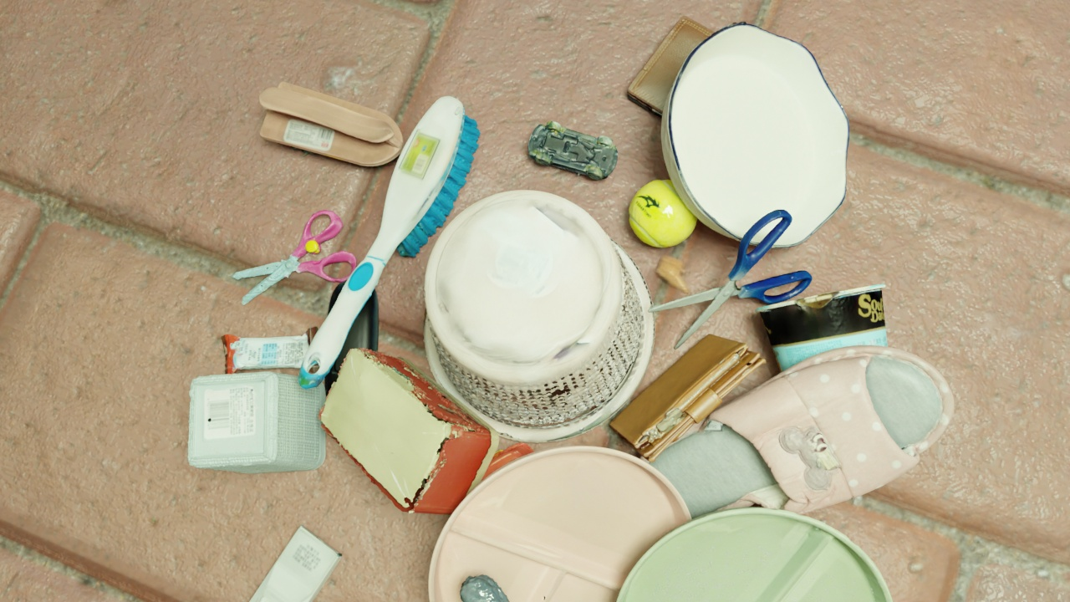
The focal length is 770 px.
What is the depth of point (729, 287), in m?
0.691
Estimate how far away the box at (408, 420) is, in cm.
66.4
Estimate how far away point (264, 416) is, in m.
0.656
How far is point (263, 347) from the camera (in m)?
0.745
